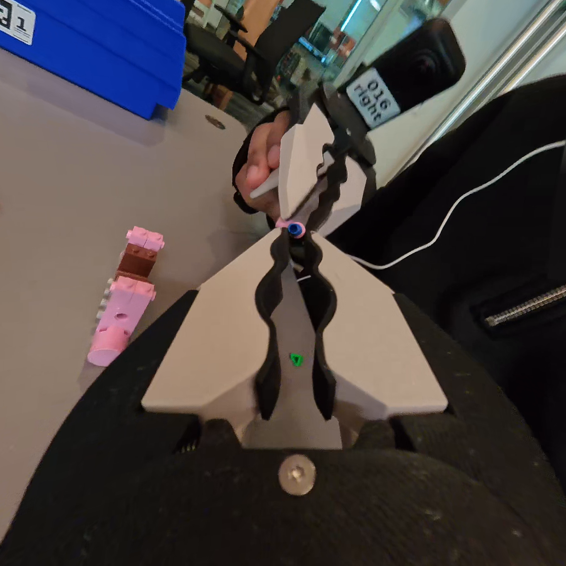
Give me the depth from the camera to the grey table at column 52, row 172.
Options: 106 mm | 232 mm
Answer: 232 mm
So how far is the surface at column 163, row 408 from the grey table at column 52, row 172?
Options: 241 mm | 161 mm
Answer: 241 mm
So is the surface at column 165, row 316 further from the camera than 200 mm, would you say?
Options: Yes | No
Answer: No
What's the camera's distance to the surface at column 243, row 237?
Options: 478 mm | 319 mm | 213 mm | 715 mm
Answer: 319 mm
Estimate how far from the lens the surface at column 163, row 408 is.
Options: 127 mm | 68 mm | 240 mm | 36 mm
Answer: 68 mm
